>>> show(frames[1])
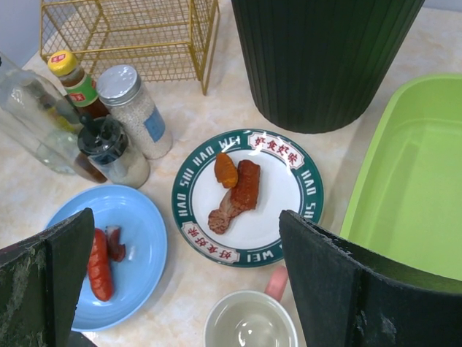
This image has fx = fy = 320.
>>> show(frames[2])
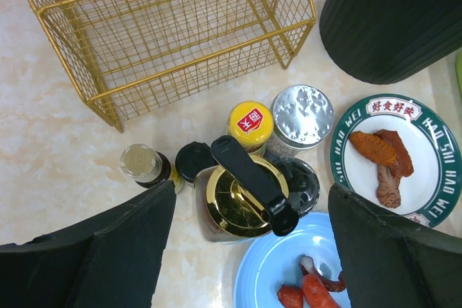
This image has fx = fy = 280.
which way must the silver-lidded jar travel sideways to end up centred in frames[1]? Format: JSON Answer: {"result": "right"}
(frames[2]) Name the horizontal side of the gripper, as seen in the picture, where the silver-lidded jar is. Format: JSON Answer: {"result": "right"}
